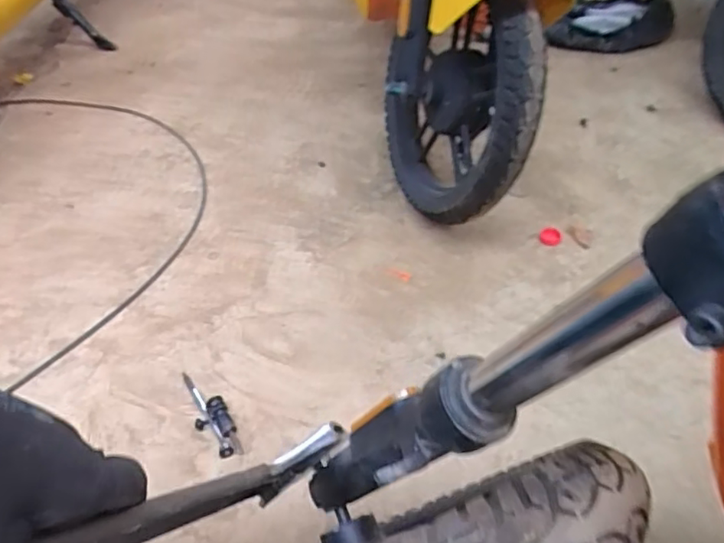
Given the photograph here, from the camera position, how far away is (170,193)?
105.3 centimetres

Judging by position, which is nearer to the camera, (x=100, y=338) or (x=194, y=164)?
(x=100, y=338)

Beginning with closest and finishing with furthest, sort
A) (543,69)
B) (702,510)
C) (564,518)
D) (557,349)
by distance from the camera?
(557,349)
(564,518)
(702,510)
(543,69)

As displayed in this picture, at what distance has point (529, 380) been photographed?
0.835 feet

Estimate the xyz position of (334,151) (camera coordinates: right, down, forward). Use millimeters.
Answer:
(-54, -233, 1135)

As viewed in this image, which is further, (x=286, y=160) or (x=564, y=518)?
(x=286, y=160)

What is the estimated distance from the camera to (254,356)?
0.79 metres

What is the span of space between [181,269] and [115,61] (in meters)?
0.82

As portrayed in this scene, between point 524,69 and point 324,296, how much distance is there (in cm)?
40.2

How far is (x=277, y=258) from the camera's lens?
3.030 feet

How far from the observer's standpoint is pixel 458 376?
0.937ft

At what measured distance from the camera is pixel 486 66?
80.6 centimetres

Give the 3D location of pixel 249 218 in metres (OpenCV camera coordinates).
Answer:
(-0.191, -0.090, 0.994)

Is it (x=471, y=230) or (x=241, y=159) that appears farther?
(x=241, y=159)

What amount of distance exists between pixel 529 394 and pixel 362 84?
3.849ft

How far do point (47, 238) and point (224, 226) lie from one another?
11.54 inches

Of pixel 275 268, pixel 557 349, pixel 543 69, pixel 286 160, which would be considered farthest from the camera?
pixel 286 160

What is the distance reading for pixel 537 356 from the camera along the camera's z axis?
0.805ft

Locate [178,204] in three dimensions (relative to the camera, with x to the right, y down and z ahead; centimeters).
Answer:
(-32.1, -11.7, 102.9)

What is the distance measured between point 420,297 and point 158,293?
0.39 meters

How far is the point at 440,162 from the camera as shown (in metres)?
1.05

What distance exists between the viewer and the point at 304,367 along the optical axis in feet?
2.57

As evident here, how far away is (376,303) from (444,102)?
0.32 meters
